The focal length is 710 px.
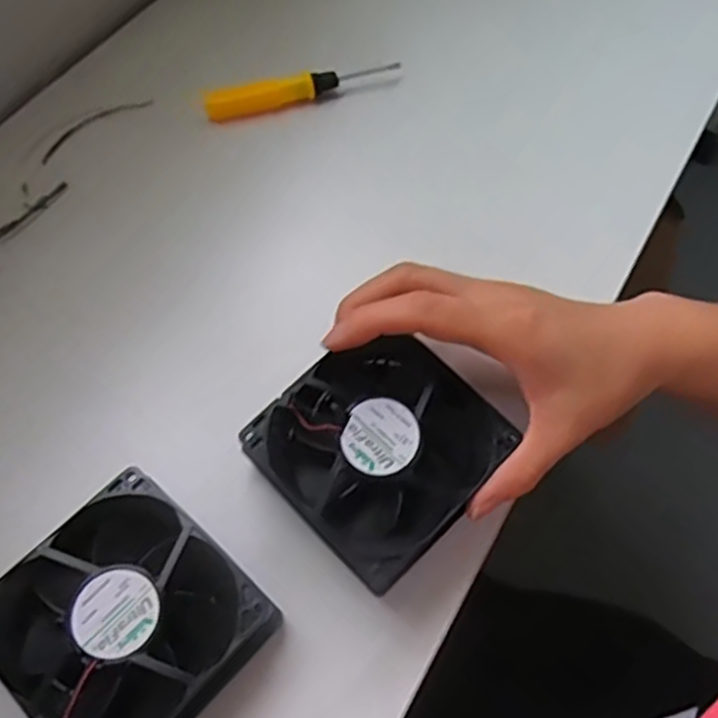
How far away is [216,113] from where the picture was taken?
1.513ft

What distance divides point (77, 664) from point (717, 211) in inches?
62.77

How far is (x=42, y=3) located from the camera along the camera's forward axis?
2.075ft

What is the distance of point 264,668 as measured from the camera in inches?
12.23

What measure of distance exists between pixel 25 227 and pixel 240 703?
29.5cm

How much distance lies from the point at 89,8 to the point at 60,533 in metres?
0.53

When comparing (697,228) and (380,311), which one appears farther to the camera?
(697,228)

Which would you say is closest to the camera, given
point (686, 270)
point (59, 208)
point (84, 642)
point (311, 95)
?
point (84, 642)

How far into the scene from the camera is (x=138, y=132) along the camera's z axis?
45.7 cm

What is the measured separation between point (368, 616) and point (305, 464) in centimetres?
7.4

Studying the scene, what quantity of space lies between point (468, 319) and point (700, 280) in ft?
4.66

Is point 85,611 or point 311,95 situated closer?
point 85,611

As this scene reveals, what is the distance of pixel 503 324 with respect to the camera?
0.30 meters

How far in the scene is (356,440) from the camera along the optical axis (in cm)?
31.3

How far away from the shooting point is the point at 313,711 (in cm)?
30.4

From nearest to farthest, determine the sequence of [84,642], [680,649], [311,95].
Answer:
[84,642] → [311,95] → [680,649]

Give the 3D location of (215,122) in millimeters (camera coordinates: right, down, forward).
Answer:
(-94, -155, 464)

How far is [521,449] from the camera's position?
0.31m

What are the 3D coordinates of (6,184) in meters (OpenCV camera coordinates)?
(-0.217, -0.107, 0.435)

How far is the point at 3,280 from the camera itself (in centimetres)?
40.4

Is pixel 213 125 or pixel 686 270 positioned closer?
pixel 213 125

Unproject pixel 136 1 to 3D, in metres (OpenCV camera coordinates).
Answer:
(-0.202, -0.324, 0.639)

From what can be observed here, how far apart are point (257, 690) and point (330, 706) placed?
33 mm
